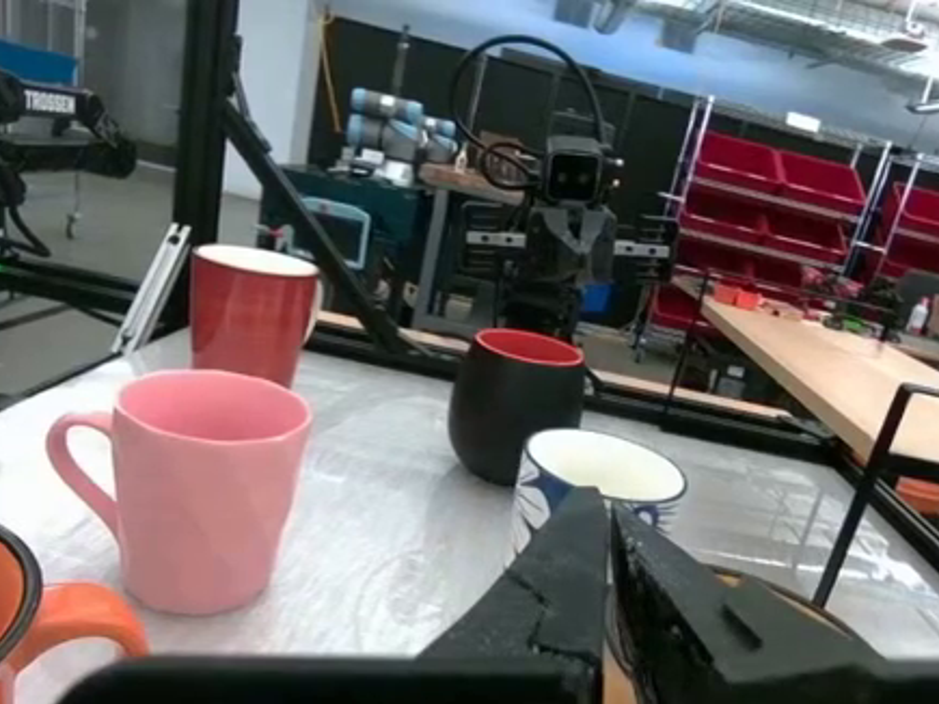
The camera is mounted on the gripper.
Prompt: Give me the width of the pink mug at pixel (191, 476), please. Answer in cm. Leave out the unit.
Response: 11.6

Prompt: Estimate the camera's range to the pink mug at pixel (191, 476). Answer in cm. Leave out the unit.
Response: 30.3

